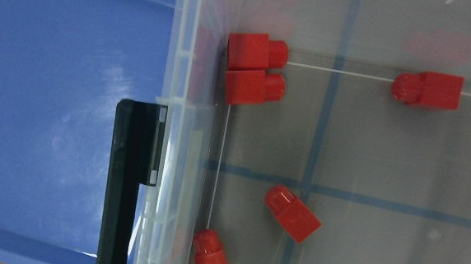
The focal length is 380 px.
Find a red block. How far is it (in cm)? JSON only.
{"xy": [291, 211], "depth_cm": 37.0}
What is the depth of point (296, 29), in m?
0.33
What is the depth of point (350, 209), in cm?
39.6
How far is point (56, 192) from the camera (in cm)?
38.9
